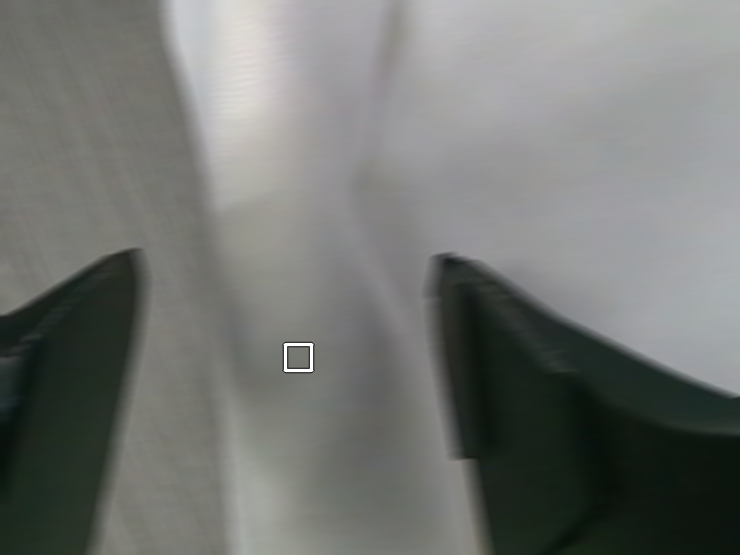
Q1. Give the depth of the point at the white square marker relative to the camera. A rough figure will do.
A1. The range from the camera to the point at the white square marker is 16 cm.

